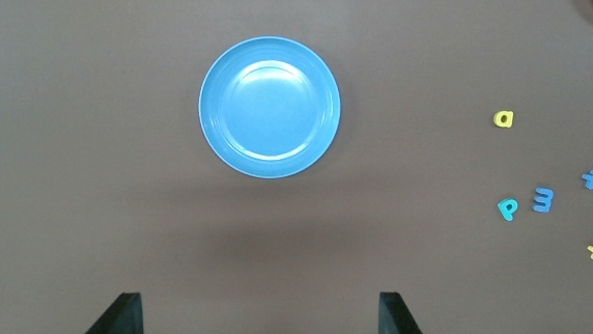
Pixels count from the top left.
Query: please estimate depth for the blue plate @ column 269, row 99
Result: Around 57.5 cm.
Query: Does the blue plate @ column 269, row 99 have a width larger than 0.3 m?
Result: No.
